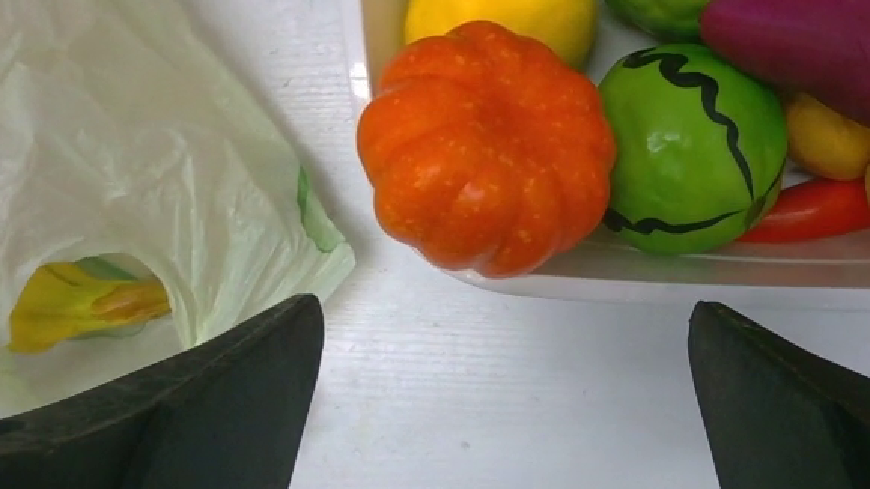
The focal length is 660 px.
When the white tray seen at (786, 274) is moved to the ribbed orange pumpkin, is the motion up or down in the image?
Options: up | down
up
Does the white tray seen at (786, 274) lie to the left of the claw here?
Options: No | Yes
No
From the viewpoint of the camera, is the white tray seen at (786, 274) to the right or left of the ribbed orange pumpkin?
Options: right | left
right
